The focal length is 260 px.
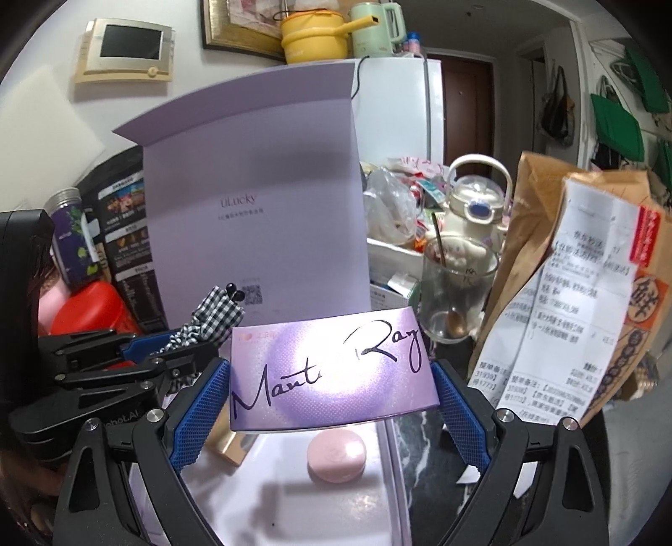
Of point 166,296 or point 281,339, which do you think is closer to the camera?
point 281,339

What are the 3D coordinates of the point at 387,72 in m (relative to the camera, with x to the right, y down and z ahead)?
(0.176, -0.663, 0.583)

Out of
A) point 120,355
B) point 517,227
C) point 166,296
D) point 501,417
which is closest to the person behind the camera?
point 501,417

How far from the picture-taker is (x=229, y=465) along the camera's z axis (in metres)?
0.19

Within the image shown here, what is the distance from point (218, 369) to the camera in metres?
0.10

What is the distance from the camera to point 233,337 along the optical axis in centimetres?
11.5

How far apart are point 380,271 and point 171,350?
22.8cm

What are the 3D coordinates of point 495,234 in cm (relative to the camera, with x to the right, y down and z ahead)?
(21.5, -6.9, 28.5)

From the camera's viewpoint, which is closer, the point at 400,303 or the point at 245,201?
the point at 245,201

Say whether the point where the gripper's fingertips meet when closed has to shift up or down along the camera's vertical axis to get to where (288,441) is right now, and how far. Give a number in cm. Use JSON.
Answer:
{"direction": "down", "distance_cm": 10.9}

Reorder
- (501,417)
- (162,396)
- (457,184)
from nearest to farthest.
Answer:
(501,417) < (162,396) < (457,184)

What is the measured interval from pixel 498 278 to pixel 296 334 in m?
0.18

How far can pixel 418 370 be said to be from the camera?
0.10 meters

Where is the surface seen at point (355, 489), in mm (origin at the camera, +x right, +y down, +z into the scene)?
(21, 170, 169)

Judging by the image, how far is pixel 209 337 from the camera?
158 millimetres

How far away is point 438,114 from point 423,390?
2.780 ft

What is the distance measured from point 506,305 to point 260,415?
15.6 cm

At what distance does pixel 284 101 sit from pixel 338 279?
0.17 m

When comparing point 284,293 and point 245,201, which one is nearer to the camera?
point 245,201

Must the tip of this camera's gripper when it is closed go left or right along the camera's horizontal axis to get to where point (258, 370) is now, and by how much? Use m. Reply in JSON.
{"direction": "left", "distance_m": 0.033}

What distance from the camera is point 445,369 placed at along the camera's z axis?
0.317 feet

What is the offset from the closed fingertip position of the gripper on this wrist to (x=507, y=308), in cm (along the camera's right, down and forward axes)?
(11.4, -2.2, 1.0)

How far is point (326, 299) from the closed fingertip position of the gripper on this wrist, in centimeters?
11.4

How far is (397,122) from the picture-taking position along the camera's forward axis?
2.224ft

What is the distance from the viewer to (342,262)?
23.0 centimetres

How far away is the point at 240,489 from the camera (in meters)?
0.17

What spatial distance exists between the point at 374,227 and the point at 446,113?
11.395ft
